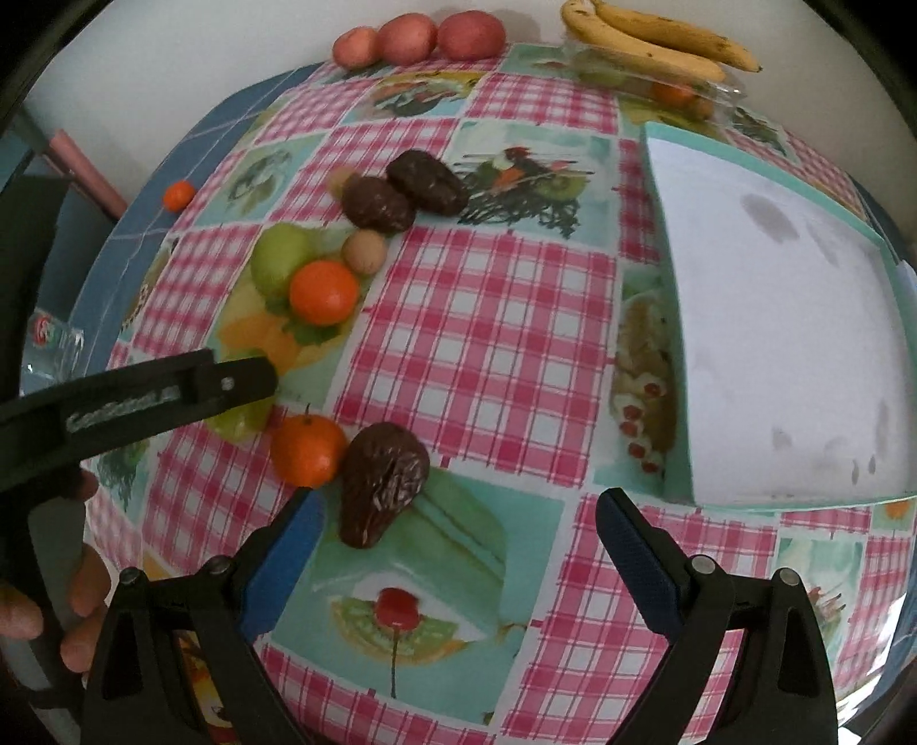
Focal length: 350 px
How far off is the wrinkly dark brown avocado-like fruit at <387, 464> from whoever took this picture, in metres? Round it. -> Close to 0.13 m.
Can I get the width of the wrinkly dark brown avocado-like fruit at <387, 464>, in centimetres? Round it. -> I'd say 3 cm.
